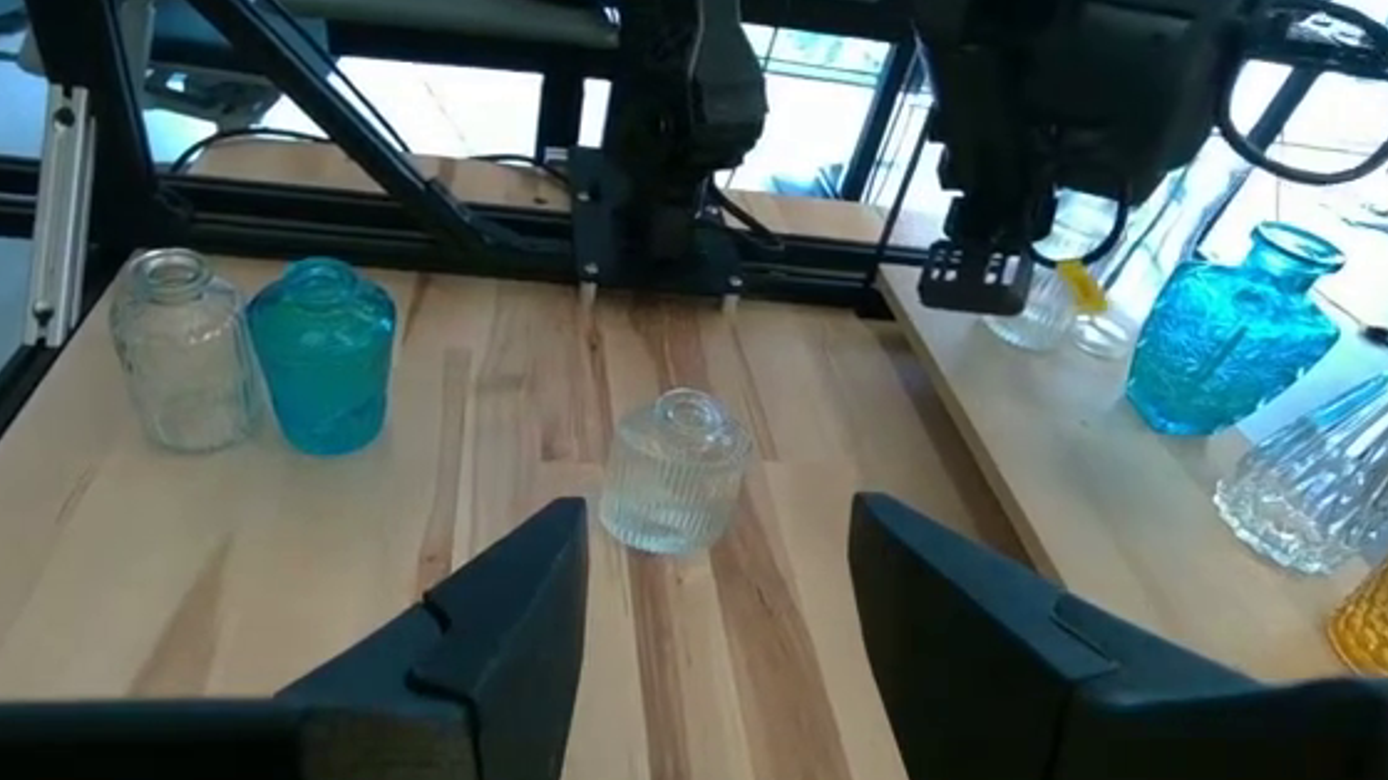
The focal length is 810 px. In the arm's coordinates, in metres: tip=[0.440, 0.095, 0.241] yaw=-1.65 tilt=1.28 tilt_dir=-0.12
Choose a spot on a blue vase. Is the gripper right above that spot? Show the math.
Blue vase: pixel (324, 316)
Going straight down, the gripper lands: below the picture
Gap right in the picture ≈ -0.146 m
Gap up in the picture ≈ 0.252 m
Picture right, in the arm's axes = (cos(yaw), sin(yaw)) = (cos(-1.65), sin(-1.65)) = (-0.079, -0.997)
Picture up, in the arm's axes = (-sin(yaw), cos(yaw)) = (0.997, -0.079)
Move = gap right * picture right + gap up * picture up = -0.146 * (-0.079, -0.997) + 0.252 * (0.997, -0.079) = (0.263, 0.126) m
New position = tip + move = (0.440, 0.095) + (0.263, 0.126) = (0.703, 0.221) m
Length of the move = sqrt(0.263^2 + 0.126^2) = 0.292 m
Lined up (within 0.02 m)? 0.292 >= 0.02, so no
